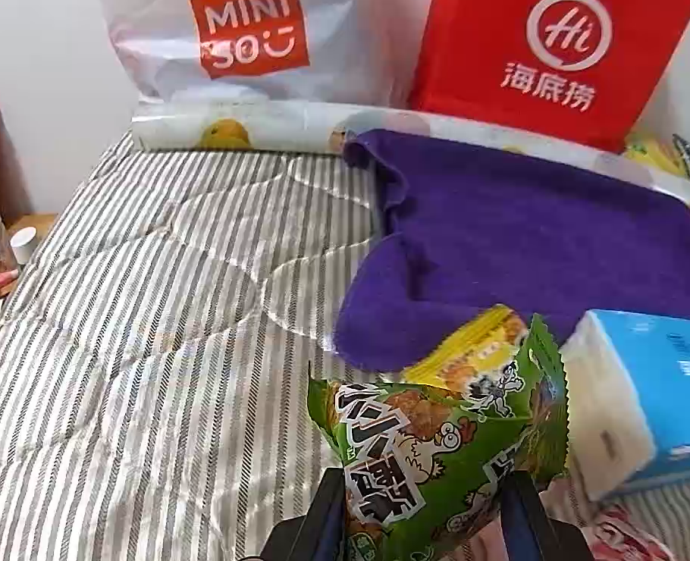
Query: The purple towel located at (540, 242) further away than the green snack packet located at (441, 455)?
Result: yes
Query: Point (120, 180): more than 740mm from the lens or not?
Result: no
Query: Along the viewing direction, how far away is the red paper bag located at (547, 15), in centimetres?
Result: Seen from the camera, the red paper bag located at (547, 15) lies at a depth of 35.3cm.
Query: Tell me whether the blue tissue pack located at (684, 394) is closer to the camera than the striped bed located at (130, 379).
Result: yes
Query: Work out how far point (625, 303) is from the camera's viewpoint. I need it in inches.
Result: Point (625, 303) appears at a camera distance of 11.9in.
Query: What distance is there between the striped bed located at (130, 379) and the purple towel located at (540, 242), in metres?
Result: From the striped bed located at (130, 379) to the purple towel located at (540, 242) it is 0.298m.
